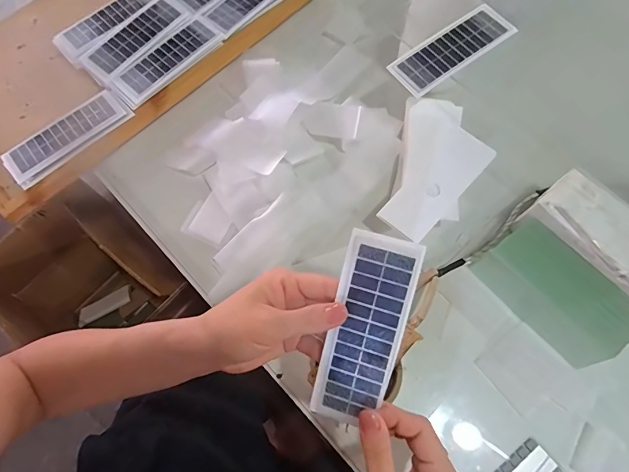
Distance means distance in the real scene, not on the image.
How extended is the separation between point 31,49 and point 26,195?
251 millimetres

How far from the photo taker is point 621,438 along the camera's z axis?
375mm

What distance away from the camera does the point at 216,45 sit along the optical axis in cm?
52.9

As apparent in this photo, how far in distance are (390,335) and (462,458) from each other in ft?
0.627

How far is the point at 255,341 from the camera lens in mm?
281

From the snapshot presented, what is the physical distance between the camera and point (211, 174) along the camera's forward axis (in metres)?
0.490

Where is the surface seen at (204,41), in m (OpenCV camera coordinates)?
(-0.144, -0.254, 0.529)

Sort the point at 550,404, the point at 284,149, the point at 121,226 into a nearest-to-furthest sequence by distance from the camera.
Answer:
the point at 550,404 → the point at 284,149 → the point at 121,226

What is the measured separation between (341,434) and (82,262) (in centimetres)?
70.0

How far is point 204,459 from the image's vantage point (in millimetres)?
454

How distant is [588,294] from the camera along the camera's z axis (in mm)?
385

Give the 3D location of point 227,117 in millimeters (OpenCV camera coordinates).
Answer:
(-109, -149, 507)

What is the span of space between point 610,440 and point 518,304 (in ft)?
0.462

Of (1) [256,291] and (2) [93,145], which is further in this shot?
(2) [93,145]

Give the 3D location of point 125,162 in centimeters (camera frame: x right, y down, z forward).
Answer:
(-23.3, -9.1, 50.0)

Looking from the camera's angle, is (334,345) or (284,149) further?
(284,149)

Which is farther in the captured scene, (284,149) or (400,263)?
(284,149)

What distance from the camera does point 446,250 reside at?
1.464 ft

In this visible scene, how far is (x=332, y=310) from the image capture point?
0.935 ft

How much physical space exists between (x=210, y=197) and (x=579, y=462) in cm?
45.5

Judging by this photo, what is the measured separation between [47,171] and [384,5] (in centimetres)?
48.3

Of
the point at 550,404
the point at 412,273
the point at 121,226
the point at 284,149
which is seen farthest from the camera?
the point at 121,226

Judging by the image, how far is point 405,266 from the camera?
0.274m
